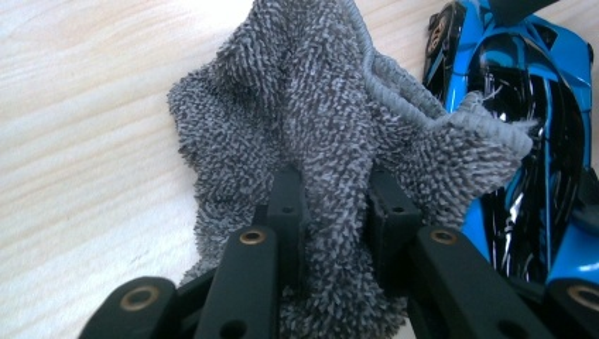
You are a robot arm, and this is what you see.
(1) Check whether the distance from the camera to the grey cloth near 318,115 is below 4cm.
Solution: no
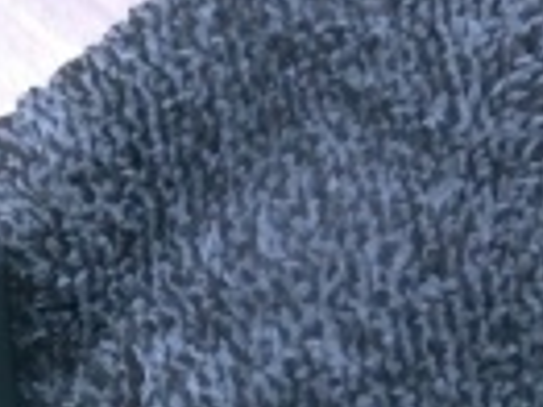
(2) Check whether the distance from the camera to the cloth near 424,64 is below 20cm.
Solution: yes
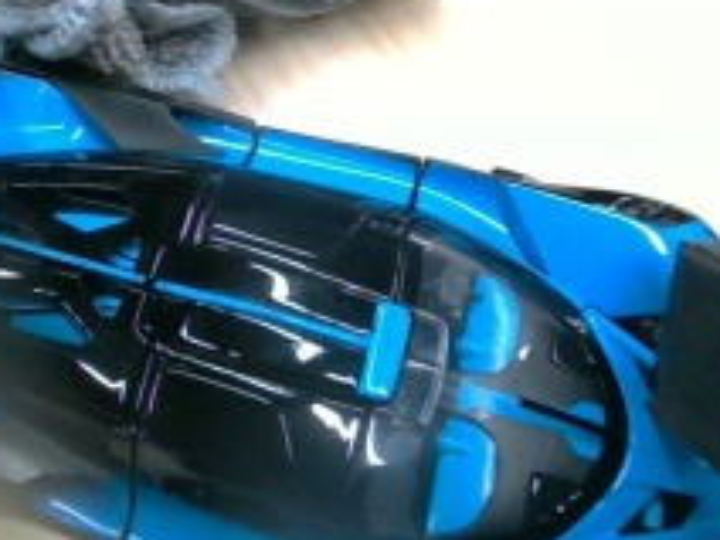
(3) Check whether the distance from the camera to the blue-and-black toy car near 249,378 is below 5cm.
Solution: no
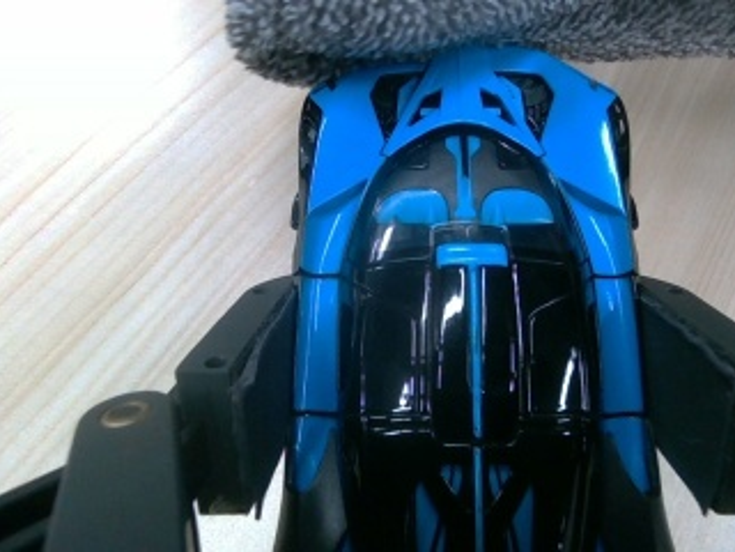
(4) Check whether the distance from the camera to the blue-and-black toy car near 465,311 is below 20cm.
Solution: yes
